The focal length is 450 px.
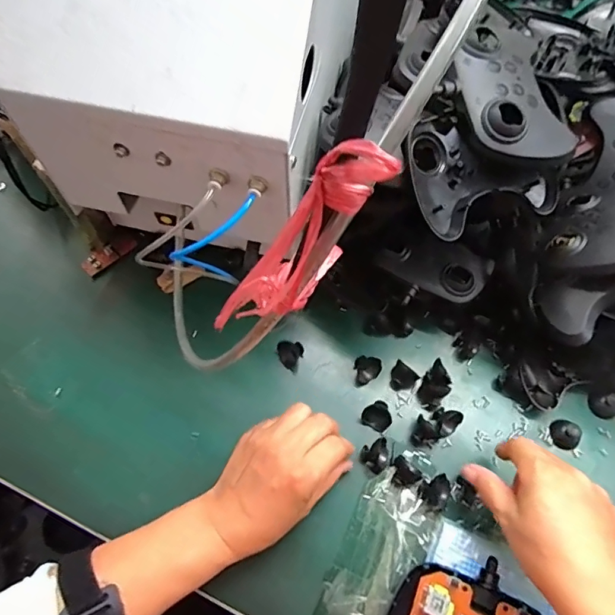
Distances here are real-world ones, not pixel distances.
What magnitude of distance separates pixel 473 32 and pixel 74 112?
0.29 m

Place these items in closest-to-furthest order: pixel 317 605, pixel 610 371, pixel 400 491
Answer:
pixel 317 605 < pixel 400 491 < pixel 610 371

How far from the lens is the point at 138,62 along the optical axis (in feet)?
0.98

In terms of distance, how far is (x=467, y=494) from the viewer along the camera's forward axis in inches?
15.18

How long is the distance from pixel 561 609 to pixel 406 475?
145 millimetres

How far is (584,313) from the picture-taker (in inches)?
14.79

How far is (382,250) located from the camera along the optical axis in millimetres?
441

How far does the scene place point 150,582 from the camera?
1.003ft

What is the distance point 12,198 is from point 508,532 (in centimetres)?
61.8

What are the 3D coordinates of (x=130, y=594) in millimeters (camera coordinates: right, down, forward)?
(-117, 190, 298)

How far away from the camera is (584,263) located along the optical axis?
0.37 m

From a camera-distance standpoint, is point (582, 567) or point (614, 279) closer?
point (582, 567)

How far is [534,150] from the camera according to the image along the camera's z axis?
0.32 m

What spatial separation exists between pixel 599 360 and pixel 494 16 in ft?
1.11

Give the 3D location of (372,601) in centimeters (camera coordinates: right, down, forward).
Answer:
(5.1, 22.9, 35.1)

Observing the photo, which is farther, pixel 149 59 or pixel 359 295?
pixel 359 295

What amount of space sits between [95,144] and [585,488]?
1.378 feet

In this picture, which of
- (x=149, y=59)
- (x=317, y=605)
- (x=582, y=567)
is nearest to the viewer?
(x=582, y=567)

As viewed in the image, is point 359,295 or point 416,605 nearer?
point 416,605

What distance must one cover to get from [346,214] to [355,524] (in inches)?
11.46

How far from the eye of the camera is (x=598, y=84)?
0.45 meters

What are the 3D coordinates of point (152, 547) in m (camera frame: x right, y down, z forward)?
(-0.110, 0.170, 0.319)

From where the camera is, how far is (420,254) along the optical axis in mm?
435
